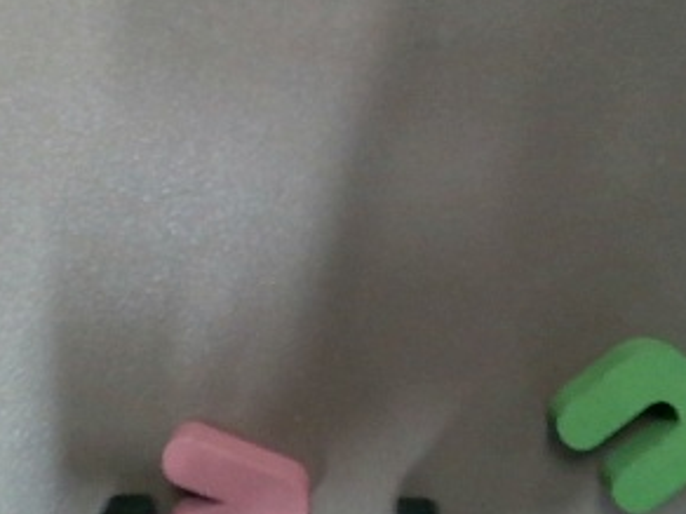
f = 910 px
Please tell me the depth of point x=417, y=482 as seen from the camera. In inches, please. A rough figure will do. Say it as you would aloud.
six inches
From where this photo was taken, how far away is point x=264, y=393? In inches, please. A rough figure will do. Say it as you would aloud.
six inches
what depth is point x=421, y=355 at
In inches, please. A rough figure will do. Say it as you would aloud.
six inches
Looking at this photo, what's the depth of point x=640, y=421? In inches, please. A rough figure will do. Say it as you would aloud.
six inches
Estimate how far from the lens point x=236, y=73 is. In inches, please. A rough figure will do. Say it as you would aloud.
six inches
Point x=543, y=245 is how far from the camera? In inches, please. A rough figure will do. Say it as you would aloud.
six inches
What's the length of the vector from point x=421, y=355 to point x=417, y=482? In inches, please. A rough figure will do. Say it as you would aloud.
one inch
